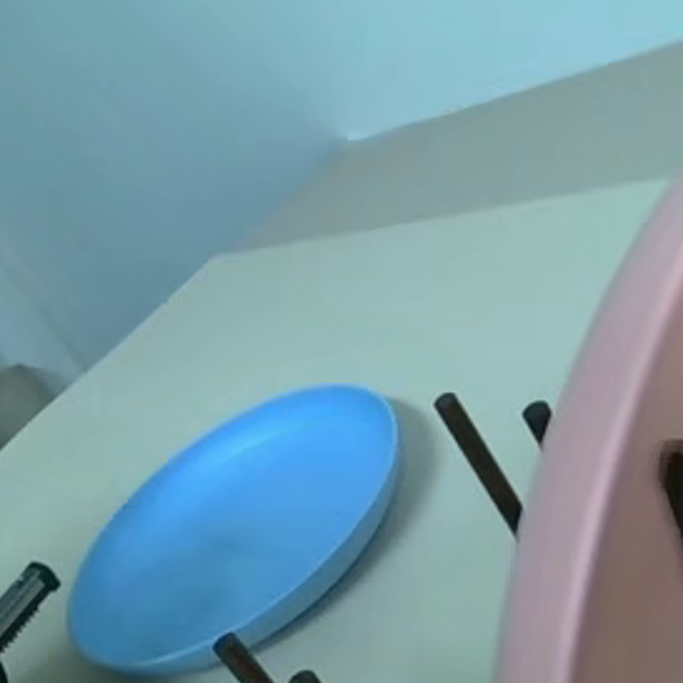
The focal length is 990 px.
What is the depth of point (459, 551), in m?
0.408
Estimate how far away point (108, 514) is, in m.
0.644
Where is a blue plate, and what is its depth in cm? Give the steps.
Pixel: (251, 524)
Edges: (86, 654), (392, 415)
Size in pixels = √((392 − 86)² + (654 − 415)²) = 388 px
Actual size ≈ 18.6 cm
Distance from the camera = focal length × actual size ÷ size in pixels = 990 × 18.6 ÷ 388 = 47.5 cm
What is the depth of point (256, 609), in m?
0.445
